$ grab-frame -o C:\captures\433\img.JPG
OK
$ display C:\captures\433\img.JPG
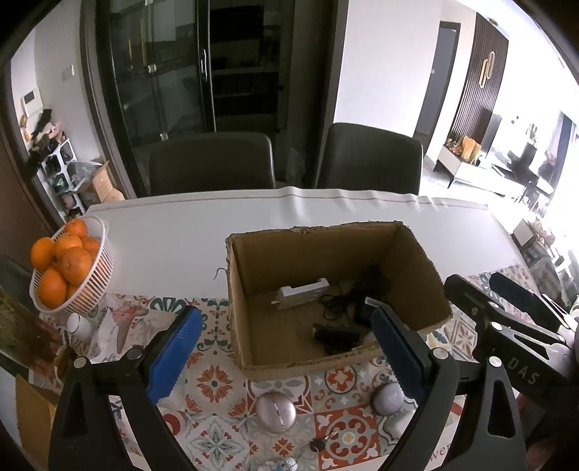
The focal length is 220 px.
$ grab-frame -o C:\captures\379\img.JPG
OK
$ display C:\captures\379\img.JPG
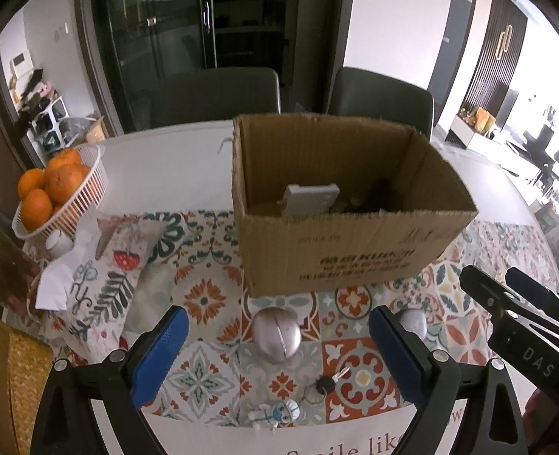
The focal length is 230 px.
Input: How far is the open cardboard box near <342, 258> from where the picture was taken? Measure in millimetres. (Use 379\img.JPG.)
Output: 201
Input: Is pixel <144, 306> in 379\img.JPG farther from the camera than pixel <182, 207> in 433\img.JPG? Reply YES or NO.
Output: NO.
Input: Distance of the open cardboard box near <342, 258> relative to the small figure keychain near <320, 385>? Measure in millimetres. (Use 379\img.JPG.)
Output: 141
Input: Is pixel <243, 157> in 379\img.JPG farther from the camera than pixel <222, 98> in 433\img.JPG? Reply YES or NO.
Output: NO.
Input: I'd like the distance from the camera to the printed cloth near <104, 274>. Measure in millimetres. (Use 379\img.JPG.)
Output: 212
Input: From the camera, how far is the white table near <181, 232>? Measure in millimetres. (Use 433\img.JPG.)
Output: 446
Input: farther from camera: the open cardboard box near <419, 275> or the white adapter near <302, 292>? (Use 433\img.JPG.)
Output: white adapter
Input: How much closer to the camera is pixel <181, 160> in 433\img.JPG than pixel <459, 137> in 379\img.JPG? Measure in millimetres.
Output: 1353
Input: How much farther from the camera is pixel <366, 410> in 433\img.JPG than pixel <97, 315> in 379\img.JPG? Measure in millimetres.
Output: 58
